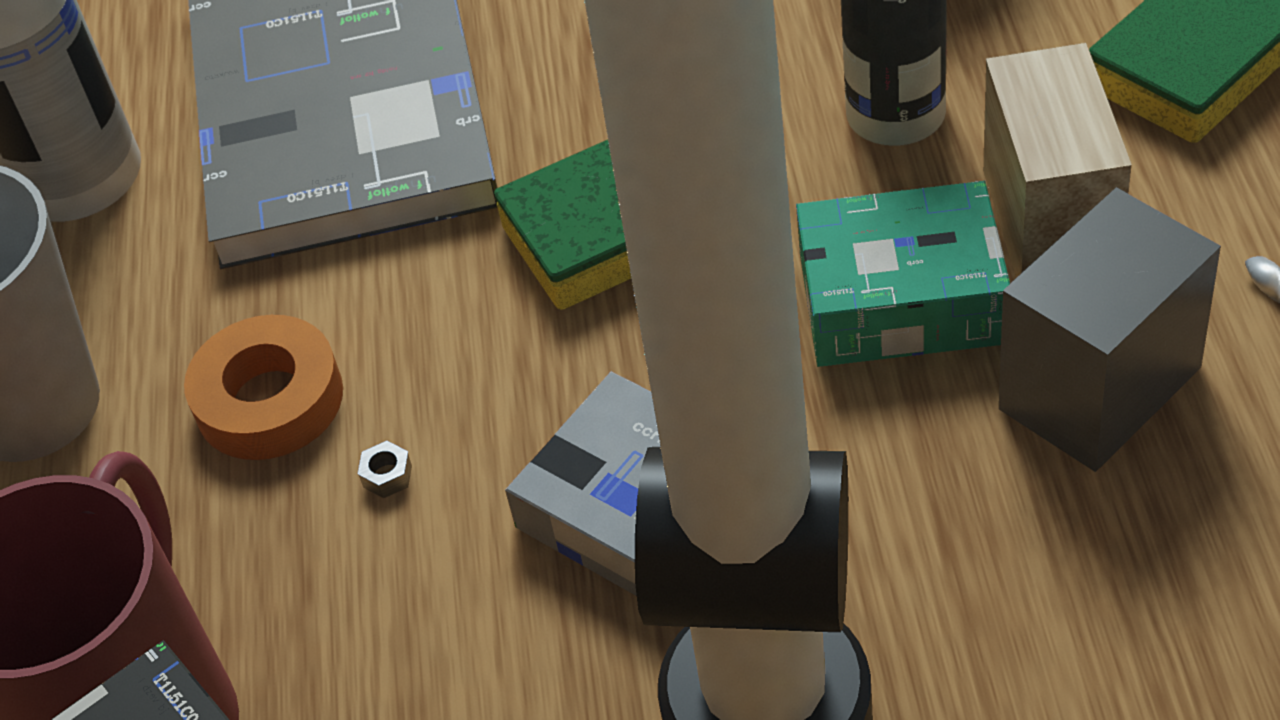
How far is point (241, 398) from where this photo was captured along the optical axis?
0.887m

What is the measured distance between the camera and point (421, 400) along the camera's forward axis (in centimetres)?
87.5

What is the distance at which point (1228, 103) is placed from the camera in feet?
3.019

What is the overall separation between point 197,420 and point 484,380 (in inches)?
4.82

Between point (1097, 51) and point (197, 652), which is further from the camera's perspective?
point (1097, 51)

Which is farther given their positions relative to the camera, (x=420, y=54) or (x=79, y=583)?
(x=420, y=54)

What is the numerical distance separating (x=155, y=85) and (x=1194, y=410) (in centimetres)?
53.2

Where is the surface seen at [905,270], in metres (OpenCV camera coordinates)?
(0.110, -0.037, 0.845)

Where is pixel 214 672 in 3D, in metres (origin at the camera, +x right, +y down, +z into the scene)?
(-0.158, 0.116, 0.758)

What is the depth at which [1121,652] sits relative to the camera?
76.0cm

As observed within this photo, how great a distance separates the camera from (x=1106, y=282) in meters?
0.778

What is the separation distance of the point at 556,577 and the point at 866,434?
0.141 m

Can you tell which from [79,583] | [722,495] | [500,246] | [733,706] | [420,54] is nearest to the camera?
[722,495]

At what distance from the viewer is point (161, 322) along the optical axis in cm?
92.1

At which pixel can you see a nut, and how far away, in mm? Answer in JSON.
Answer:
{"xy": [380, 460], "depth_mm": 851}

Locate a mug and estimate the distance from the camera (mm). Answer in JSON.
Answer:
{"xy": [86, 585], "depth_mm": 772}

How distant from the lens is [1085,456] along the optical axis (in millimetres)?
811

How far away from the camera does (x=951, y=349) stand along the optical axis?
0.858m

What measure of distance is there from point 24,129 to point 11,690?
1.088 feet
